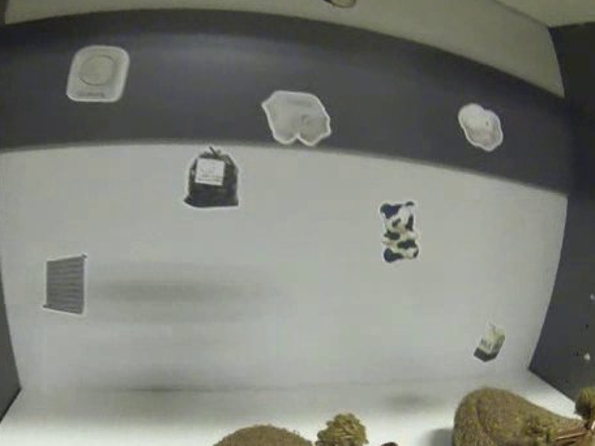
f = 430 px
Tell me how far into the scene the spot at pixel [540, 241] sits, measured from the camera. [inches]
Maybe 16.0 in.
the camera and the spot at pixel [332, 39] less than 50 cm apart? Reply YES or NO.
YES
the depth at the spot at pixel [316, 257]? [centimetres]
Estimated at 34.4 cm.
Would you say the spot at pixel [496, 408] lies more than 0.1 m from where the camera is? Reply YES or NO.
YES
